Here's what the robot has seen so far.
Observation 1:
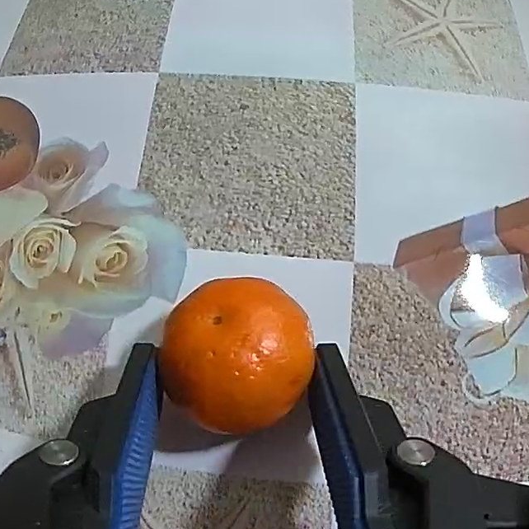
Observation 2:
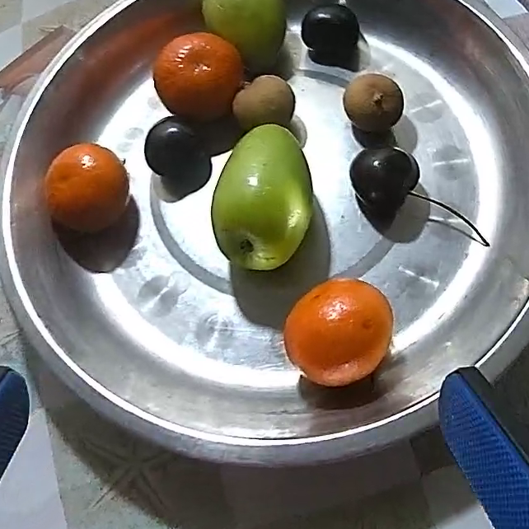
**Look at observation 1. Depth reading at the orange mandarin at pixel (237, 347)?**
roughly 10.3cm

